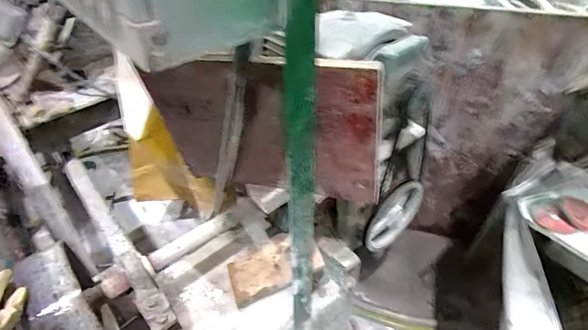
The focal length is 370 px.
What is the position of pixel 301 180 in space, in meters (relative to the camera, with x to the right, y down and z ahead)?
(0.011, 0.024, 0.577)

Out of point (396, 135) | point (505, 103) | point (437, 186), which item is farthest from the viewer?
point (437, 186)

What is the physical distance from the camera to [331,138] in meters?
0.589

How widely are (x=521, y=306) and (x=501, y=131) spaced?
60.4 centimetres

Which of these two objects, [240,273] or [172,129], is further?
[240,273]

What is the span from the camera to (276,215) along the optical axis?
1.093m

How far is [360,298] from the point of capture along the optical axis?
4.511ft

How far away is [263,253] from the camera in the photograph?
97.7cm

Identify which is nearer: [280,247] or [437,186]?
[280,247]

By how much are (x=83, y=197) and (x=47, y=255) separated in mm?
518

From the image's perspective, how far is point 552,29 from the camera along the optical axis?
860 mm

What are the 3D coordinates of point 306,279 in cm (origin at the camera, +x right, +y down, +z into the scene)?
(2.6, 24.3, 79.2)

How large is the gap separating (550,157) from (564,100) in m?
0.260

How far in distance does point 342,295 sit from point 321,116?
0.601 m

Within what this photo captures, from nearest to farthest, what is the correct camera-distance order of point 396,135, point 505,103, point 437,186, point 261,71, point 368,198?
1. point 261,71
2. point 368,198
3. point 396,135
4. point 505,103
5. point 437,186

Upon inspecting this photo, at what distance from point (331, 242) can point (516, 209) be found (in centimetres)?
42.5

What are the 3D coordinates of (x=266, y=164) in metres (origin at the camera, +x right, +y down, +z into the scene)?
(-0.053, -0.001, 0.708)

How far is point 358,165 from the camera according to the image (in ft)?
2.051

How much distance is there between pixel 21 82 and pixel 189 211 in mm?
858

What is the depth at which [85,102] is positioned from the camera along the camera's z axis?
3.519 ft

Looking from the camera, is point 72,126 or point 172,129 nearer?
point 172,129

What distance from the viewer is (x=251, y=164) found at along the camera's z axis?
0.720 m

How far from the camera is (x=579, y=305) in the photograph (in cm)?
86.0
